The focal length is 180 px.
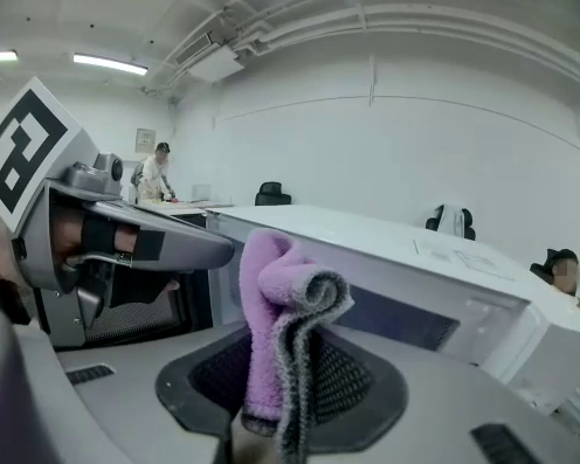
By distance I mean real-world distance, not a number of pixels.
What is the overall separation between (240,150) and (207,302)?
8.830ft

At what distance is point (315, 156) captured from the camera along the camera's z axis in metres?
1.91

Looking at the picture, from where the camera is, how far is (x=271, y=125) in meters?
2.15

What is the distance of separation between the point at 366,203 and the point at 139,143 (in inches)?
182.15

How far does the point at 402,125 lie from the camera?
54.09 inches

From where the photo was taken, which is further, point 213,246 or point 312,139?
point 312,139

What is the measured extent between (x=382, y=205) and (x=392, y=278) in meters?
1.73

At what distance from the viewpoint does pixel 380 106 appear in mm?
1445

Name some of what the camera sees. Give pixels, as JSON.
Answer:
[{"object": "cloth", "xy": [276, 303]}]

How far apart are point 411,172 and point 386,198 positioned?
1.106 feet

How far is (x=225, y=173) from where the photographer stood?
108.12 inches

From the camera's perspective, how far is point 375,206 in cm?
164.6

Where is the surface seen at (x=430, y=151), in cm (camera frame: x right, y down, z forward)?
(128.5, -74.1, 128.2)

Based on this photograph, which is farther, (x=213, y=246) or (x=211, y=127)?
(x=211, y=127)

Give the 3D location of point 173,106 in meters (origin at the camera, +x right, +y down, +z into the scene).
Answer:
(-2.810, -3.048, 3.295)

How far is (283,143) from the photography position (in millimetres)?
2099

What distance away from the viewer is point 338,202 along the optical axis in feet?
6.09

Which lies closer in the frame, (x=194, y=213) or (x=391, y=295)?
(x=391, y=295)
